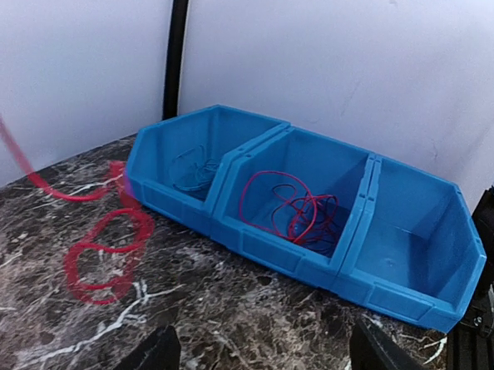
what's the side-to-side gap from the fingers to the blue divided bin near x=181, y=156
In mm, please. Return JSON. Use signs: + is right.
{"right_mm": -133}
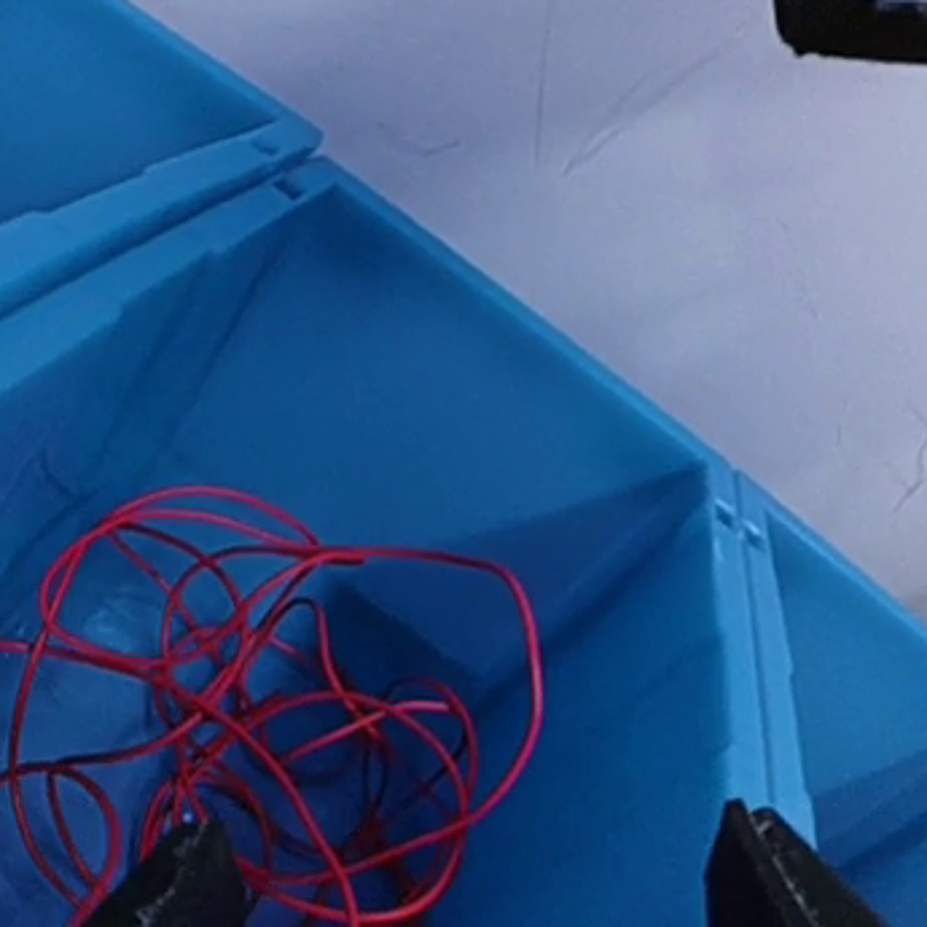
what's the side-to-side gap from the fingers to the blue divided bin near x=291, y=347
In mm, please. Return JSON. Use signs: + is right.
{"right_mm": -51}
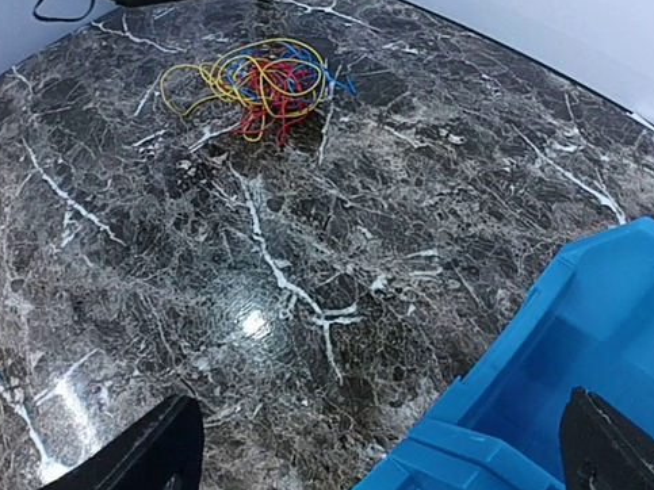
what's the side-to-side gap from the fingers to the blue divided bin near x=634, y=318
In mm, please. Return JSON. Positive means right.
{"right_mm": 159}
